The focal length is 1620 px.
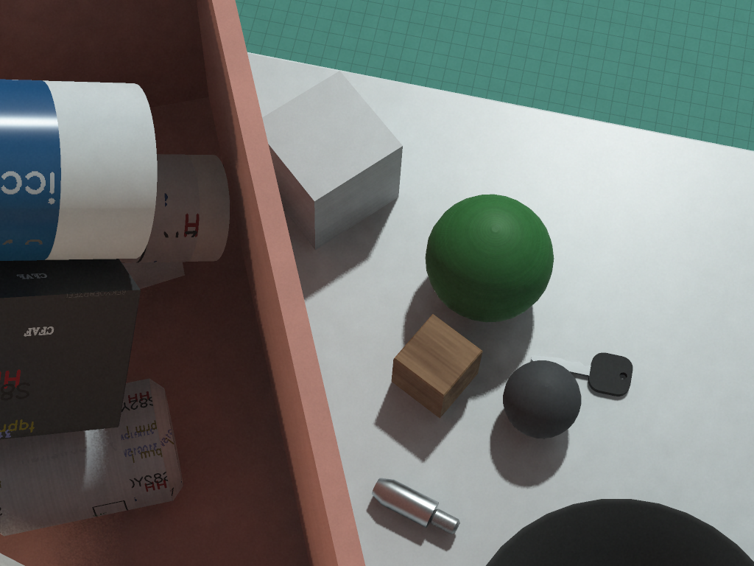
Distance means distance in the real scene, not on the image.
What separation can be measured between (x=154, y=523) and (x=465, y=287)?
0.20 m

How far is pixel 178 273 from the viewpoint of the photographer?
83.3 cm

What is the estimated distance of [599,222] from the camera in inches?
35.06

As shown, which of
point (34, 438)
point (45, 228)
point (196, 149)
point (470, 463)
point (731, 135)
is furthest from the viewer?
point (731, 135)

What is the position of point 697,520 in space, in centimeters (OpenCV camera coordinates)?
(15.9, 11.7, 79.9)

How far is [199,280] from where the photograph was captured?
0.87m

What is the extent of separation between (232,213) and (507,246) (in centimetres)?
16.3

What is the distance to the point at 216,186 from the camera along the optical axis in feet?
2.54

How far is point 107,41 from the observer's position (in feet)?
2.77

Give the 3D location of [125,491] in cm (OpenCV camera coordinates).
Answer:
(-12.0, 9.9, 76.9)

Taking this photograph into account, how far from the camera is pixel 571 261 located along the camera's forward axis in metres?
0.88

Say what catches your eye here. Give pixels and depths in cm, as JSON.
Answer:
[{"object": "block", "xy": [436, 365], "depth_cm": 81.7}]

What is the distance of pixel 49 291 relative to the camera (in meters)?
0.68

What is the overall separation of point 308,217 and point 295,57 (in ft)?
2.92

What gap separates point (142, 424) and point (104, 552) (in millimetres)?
79

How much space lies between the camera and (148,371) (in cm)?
84.3

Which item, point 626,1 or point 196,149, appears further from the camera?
point 626,1

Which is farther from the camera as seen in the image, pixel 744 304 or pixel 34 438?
pixel 744 304
